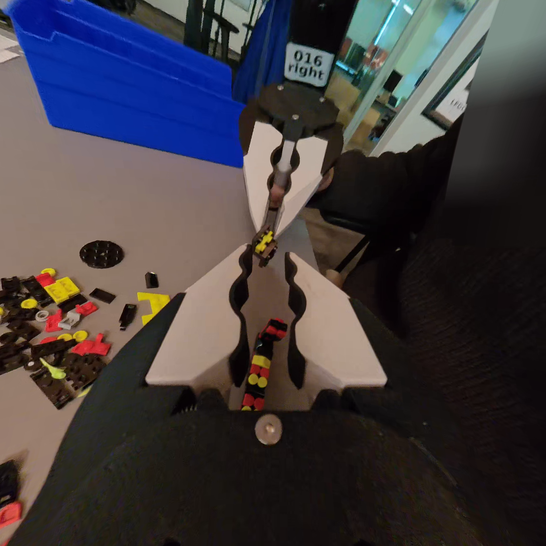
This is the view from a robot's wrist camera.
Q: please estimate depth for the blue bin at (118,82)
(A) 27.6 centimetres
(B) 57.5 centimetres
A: A
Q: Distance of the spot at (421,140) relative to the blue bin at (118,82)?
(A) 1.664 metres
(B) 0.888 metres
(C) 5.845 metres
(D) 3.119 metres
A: D
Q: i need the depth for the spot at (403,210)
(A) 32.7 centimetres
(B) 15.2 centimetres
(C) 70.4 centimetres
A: A
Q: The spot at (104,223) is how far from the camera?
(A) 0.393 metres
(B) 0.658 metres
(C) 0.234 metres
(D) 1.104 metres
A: C
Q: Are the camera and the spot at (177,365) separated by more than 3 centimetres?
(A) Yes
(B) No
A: A
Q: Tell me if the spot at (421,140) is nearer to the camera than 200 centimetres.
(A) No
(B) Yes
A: A
